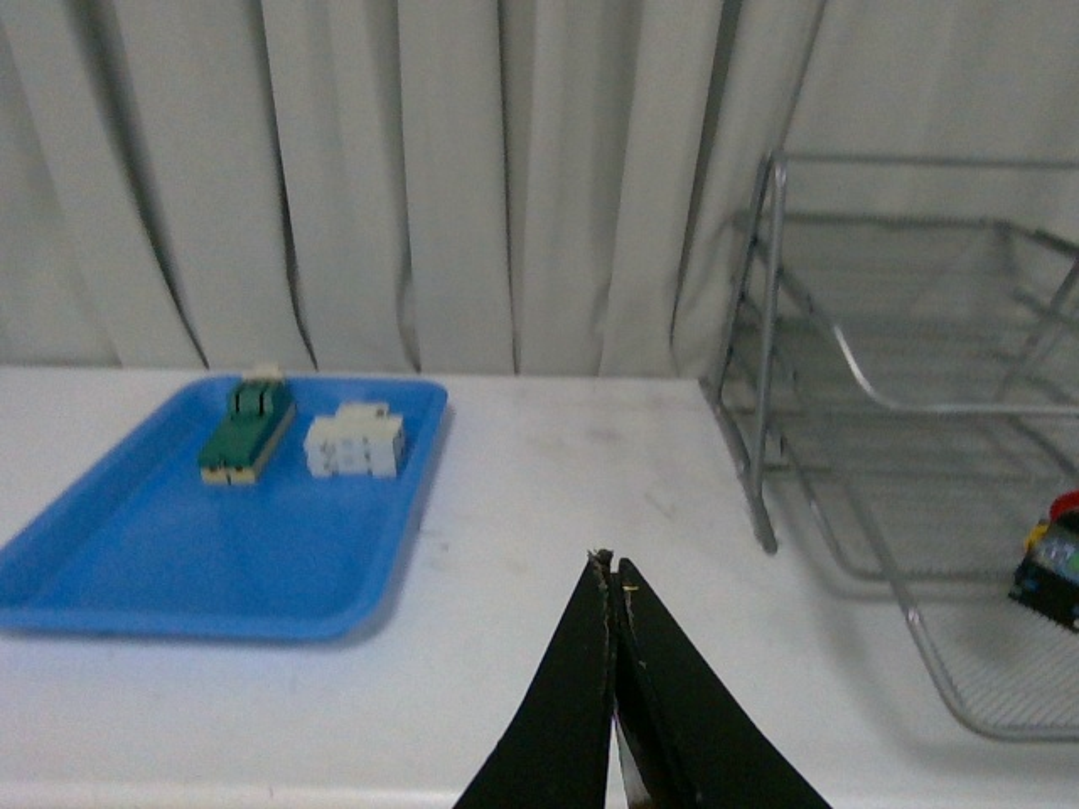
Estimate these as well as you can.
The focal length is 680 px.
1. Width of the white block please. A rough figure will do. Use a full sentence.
The real width of the white block is roughly 3 inches.
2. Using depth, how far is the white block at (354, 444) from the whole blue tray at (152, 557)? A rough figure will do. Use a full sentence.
The white block and the whole blue tray sit about 7 inches from each other.
